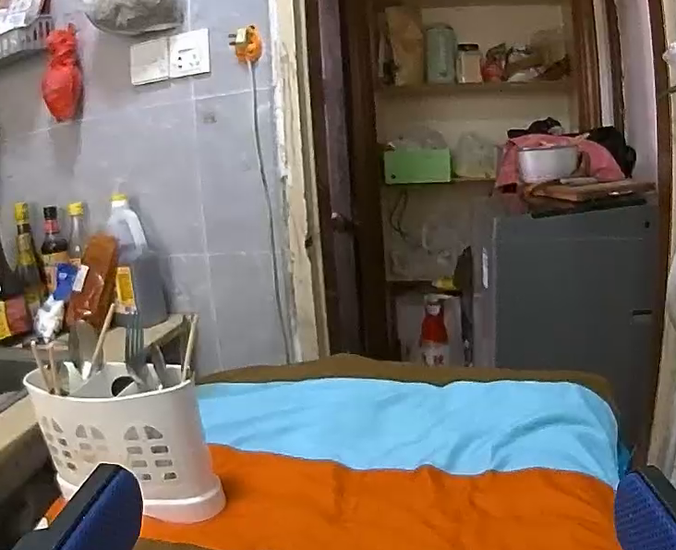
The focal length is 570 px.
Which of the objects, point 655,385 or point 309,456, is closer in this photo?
point 309,456

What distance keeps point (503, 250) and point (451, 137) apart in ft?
3.475

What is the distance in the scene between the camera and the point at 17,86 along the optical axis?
1091 mm

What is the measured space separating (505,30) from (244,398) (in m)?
1.994

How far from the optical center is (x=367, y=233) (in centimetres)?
218.7

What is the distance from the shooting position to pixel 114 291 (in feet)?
3.348

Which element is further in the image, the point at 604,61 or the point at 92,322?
the point at 604,61

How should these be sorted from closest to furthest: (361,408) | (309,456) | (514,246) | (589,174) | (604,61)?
(309,456)
(361,408)
(514,246)
(589,174)
(604,61)

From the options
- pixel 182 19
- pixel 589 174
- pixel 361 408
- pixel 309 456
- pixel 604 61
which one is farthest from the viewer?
pixel 604 61

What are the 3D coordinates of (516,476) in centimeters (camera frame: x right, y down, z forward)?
(16.6, 18.7, 48.7)

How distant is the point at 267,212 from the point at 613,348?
917 mm

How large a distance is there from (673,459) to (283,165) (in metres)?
0.958

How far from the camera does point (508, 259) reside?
1293mm

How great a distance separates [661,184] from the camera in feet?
3.138

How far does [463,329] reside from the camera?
6.608 feet

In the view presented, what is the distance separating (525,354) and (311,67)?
84.3cm

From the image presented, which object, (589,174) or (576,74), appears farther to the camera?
(576,74)

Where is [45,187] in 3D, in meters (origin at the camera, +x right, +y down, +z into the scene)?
(-0.647, -0.199, 1.128)

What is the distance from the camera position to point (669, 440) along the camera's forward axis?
3.141 feet

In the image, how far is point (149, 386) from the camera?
1.605 ft

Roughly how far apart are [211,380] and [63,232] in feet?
2.021

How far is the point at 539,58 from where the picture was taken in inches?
80.60

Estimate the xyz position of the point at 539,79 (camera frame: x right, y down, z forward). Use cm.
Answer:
(78.1, -77.9, 204.0)
